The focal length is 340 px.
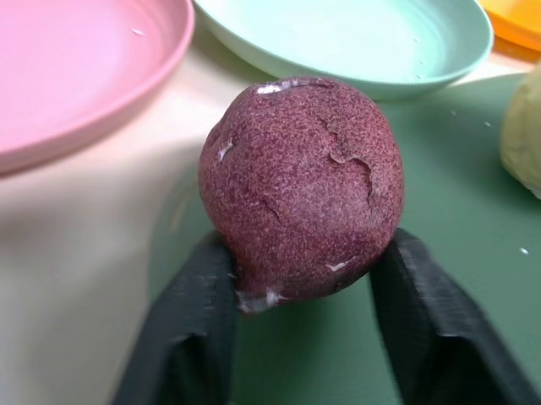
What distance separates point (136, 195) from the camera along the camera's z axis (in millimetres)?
128

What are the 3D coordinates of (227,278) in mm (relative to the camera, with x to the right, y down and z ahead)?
(-9, 16, 72)

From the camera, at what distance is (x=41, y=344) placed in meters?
0.095

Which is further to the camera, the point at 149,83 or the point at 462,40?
the point at 462,40

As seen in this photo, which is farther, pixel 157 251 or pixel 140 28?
pixel 140 28

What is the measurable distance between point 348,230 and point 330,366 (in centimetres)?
3.7

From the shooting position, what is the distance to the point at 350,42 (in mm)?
217

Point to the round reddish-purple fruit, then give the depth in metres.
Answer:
[300,186], 0.070 metres

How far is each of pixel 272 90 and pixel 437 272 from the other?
0.055 metres

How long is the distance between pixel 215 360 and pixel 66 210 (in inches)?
3.61

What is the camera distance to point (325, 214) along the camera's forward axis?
69mm

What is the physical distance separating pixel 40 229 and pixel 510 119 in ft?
0.613

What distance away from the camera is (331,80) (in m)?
0.084

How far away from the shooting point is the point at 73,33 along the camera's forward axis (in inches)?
6.87

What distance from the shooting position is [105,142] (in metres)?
0.140

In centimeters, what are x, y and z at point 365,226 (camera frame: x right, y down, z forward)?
(2.0, 0.5, 7.1)

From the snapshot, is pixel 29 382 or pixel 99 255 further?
pixel 99 255

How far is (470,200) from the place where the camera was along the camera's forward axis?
0.147 metres
